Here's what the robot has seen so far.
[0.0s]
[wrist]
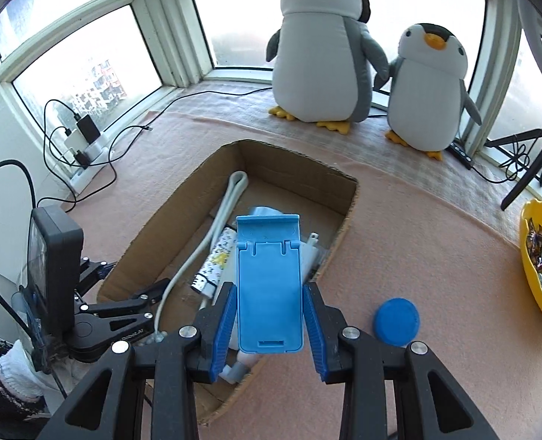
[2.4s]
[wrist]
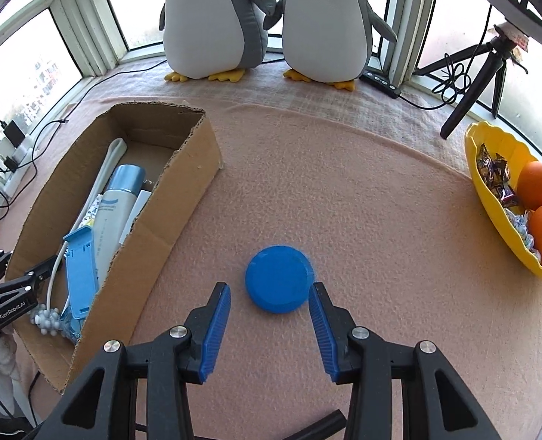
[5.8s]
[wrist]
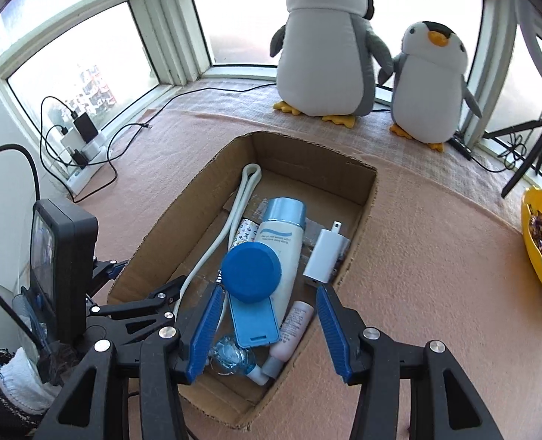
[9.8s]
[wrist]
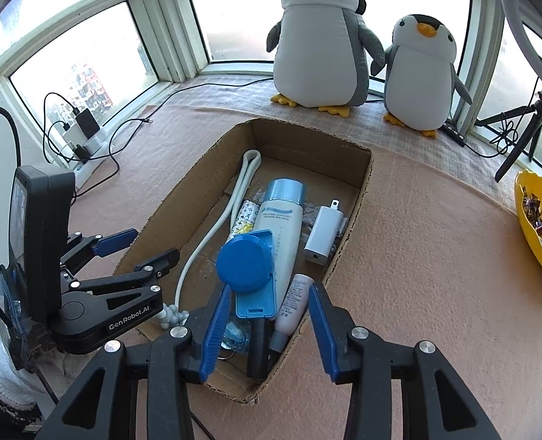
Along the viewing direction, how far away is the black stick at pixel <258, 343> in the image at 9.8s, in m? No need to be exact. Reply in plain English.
0.17 m, roughly.

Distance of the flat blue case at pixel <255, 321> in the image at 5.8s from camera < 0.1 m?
no

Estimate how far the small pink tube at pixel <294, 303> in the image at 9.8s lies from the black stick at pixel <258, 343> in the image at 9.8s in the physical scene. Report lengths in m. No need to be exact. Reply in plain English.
Best guess: 0.05 m.

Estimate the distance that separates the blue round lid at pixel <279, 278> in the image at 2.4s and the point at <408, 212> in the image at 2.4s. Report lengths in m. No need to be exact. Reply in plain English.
They're about 0.14 m apart.

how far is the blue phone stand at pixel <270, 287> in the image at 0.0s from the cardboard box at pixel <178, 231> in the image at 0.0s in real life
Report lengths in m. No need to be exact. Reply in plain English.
Straight line: 0.18 m.

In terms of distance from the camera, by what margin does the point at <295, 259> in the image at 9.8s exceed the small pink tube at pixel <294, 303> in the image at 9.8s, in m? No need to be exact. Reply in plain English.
0.05 m behind.

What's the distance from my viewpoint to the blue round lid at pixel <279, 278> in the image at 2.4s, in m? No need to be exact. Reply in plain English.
Close to 0.16 m.

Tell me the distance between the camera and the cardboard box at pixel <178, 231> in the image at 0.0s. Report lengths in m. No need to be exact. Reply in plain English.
The depth is 0.26 m.

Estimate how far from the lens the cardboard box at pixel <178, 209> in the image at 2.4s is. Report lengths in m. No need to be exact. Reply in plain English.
Its depth is about 0.17 m.

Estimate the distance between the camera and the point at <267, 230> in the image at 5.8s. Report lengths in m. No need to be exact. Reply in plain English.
It's about 0.22 m away.

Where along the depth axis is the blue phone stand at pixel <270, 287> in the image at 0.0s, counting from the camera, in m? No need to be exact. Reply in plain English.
Somewhere near 0.12 m.

